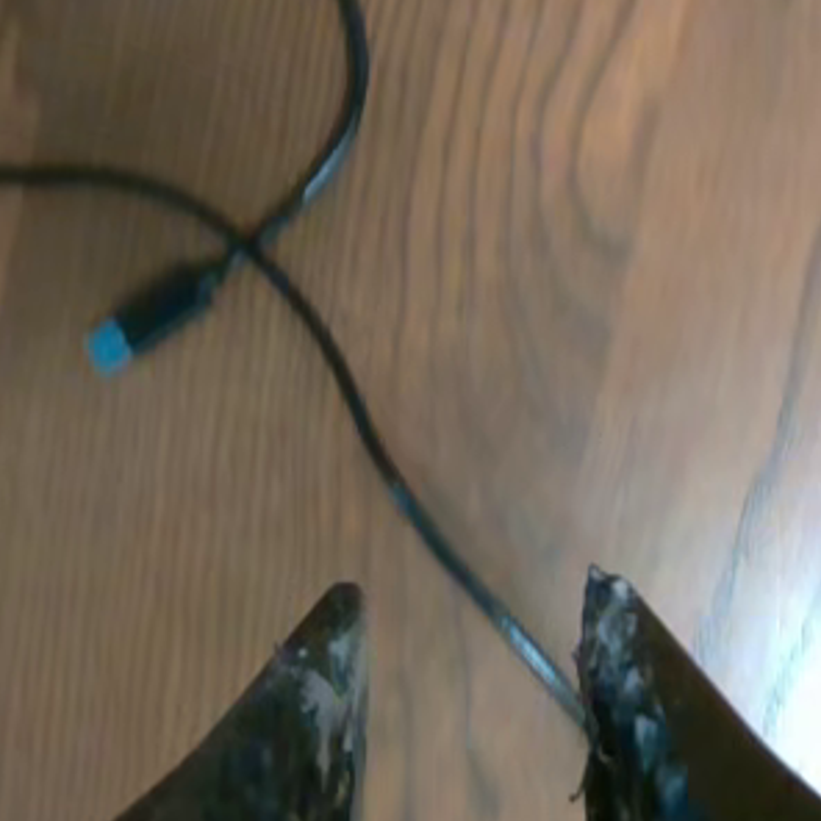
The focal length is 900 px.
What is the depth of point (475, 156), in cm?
25.5
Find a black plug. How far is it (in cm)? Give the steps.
Pixel: (173, 300)
Endpoints: (89, 359), (223, 265)
Apparent size = sqrt((223 - 89)^2 + (359 - 265)^2) = 164 px
True size: about 5.0 cm
Depth = focal length * true size / apparent size = 900 * 5.0 / 164 = 27.4 cm
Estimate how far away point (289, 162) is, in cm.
26.2
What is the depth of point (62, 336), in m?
0.271
